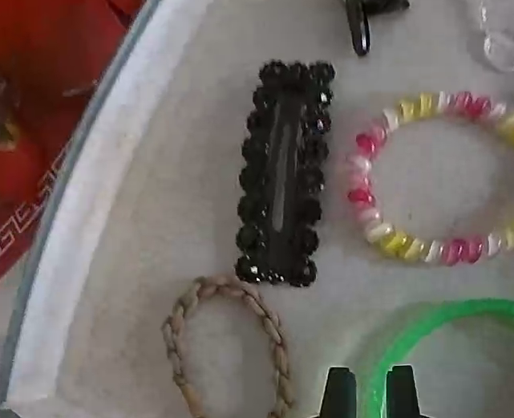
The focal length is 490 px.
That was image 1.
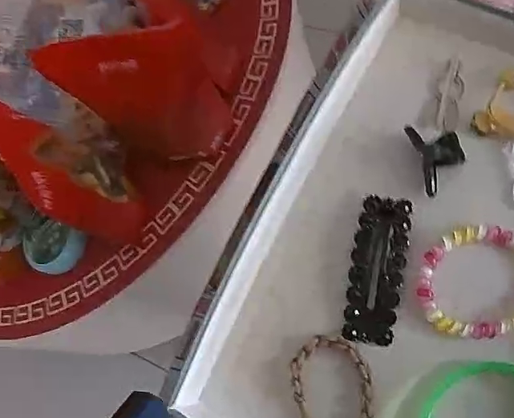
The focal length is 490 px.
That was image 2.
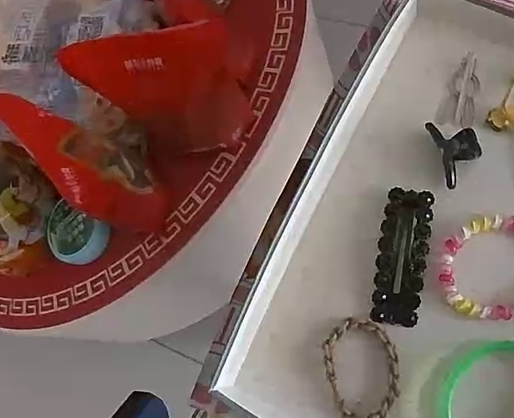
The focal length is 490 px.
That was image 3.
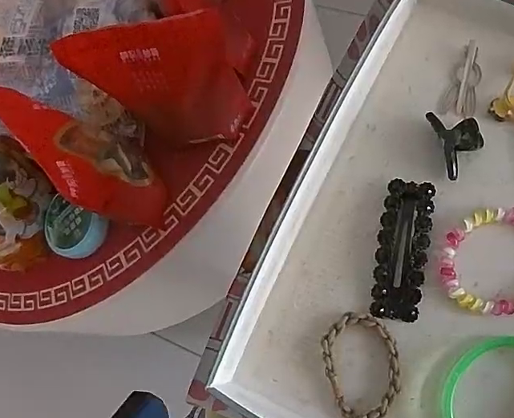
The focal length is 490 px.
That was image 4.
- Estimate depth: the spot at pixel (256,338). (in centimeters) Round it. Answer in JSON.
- {"value_cm": 28}
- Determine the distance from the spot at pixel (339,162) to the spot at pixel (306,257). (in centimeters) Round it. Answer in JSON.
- {"value_cm": 6}
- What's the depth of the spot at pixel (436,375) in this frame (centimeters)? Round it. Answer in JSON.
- {"value_cm": 24}
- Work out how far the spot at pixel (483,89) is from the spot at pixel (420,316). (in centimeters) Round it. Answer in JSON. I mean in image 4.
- {"value_cm": 15}
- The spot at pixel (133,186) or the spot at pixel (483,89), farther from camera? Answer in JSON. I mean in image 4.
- {"value": "spot at pixel (133,186)"}
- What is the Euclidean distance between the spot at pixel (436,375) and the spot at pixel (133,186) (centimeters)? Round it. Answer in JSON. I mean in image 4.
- {"value_cm": 35}
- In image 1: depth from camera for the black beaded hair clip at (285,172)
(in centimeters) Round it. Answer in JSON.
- {"value_cm": 16}
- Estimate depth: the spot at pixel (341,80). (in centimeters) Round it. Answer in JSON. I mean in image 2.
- {"value_cm": 27}
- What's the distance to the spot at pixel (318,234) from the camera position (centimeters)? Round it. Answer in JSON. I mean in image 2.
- {"value_cm": 27}
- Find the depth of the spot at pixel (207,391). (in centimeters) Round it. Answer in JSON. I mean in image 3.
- {"value_cm": 28}
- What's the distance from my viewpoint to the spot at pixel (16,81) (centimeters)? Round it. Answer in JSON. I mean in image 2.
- {"value_cm": 54}
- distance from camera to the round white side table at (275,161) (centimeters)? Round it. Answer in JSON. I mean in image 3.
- {"value_cm": 59}
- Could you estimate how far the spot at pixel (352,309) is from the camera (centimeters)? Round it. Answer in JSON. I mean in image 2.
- {"value_cm": 25}
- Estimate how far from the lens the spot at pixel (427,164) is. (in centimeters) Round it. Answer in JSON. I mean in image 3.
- {"value_cm": 28}
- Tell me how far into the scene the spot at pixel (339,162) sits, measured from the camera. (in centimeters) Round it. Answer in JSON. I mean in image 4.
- {"value_cm": 29}
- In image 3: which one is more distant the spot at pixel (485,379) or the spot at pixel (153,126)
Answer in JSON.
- {"value": "spot at pixel (153,126)"}
